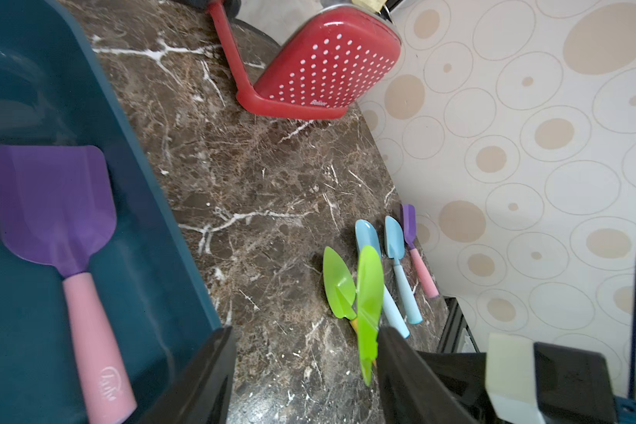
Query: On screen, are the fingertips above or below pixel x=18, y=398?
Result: above
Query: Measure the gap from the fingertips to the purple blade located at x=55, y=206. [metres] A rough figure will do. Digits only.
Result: 0.23
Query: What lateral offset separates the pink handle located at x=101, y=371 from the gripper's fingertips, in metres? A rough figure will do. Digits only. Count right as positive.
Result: -0.14
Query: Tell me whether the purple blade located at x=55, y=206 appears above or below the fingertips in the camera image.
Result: above
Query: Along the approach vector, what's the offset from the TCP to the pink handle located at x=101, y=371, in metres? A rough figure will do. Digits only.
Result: 0.04
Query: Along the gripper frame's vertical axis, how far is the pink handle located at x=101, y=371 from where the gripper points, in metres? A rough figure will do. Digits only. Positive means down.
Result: +0.10
